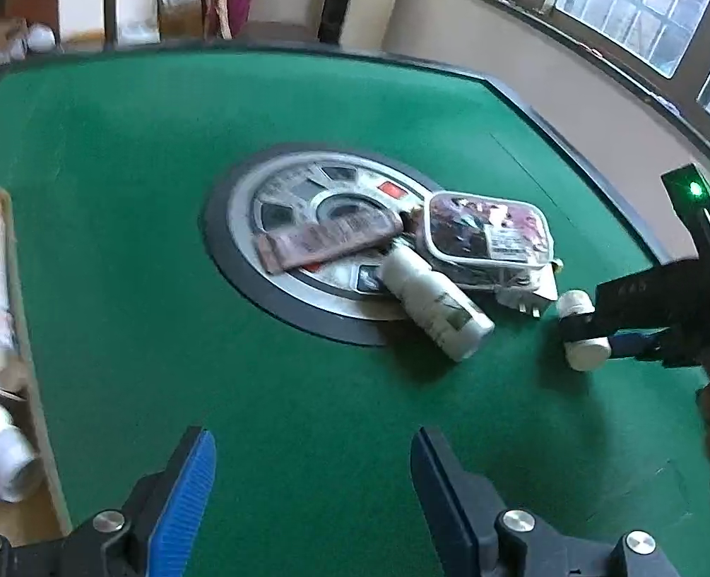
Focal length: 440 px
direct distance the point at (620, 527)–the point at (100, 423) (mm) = 325
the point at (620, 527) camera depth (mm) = 218
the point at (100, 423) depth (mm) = 187
